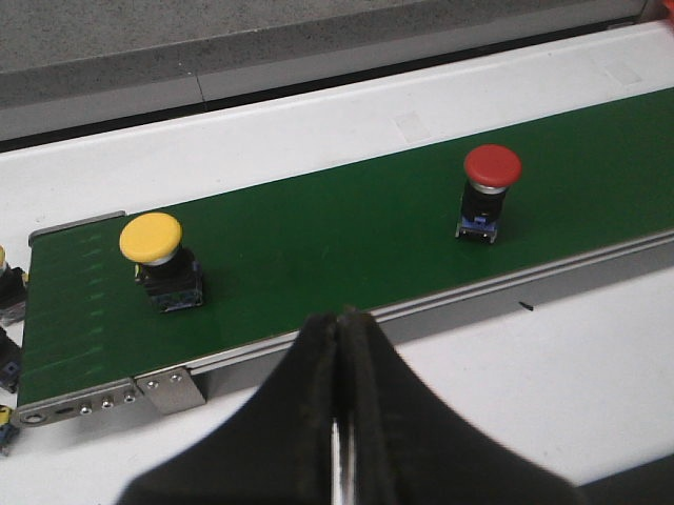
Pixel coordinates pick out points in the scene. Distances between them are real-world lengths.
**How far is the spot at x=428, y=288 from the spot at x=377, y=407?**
~0.309 m

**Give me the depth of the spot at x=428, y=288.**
~0.379 m

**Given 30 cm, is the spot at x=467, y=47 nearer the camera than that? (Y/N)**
N

